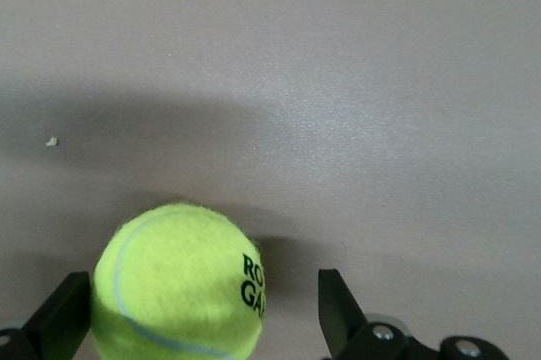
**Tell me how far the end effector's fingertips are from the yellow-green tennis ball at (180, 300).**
3.6 cm from the fingertips.

